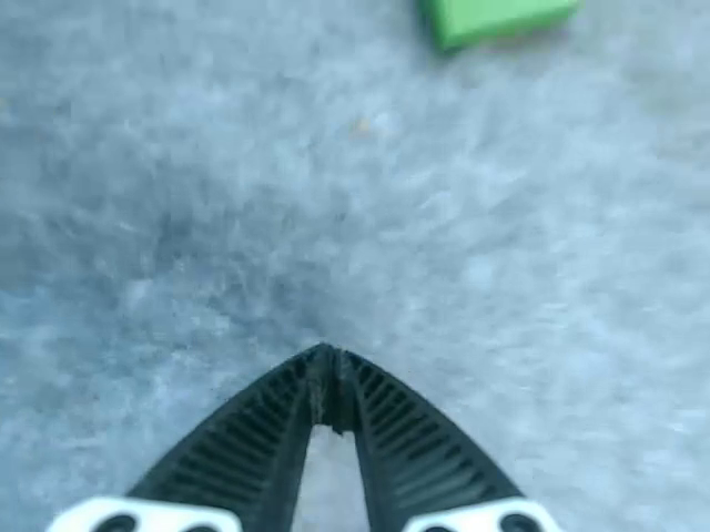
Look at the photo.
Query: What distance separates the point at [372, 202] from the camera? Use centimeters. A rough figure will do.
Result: 12
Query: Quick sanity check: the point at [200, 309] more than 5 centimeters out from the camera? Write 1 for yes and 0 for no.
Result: 1
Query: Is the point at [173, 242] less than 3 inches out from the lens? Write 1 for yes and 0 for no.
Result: 0
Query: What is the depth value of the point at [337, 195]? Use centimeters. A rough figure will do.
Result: 12
